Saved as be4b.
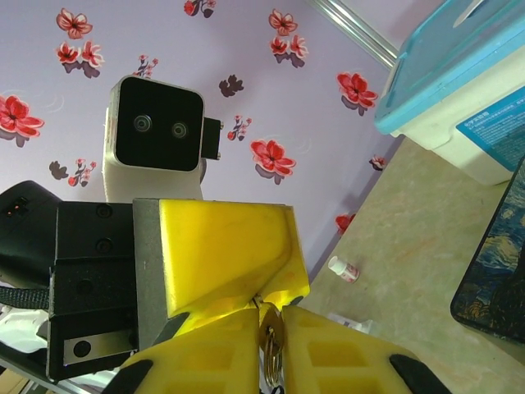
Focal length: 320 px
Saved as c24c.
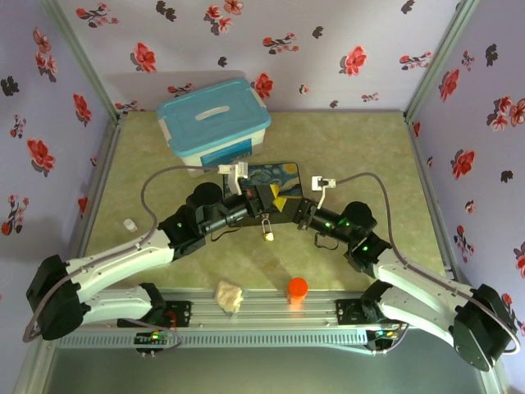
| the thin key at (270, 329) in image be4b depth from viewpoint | 8.9cm |
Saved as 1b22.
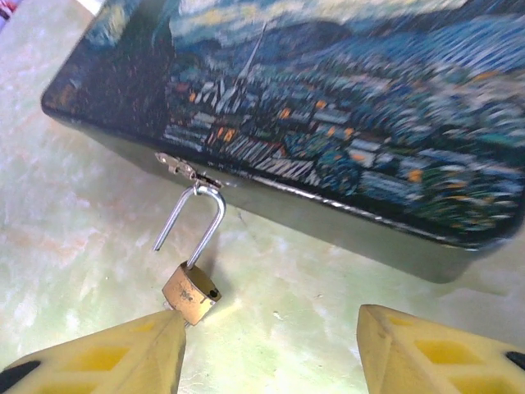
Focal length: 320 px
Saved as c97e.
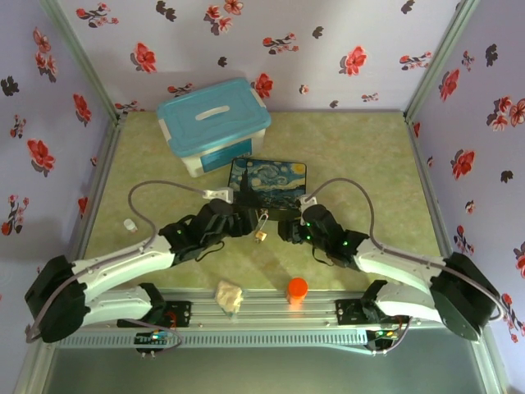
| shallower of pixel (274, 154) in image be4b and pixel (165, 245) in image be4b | Pixel (165, 245) in image be4b |
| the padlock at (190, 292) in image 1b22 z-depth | 17.9cm |
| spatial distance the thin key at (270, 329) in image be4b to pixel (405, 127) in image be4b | 35.7cm |
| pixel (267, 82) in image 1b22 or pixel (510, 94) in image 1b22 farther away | Pixel (267, 82) in image 1b22 |
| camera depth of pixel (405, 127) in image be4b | 38.1cm |
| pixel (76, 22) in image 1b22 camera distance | 41.5cm |
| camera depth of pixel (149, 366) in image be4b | 6.2cm |
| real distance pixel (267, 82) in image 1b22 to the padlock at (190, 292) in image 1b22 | 12.0cm |
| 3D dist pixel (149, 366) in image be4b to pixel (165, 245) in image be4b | 3.4cm |
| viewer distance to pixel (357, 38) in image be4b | 78.8cm |
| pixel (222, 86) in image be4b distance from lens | 73.8cm |
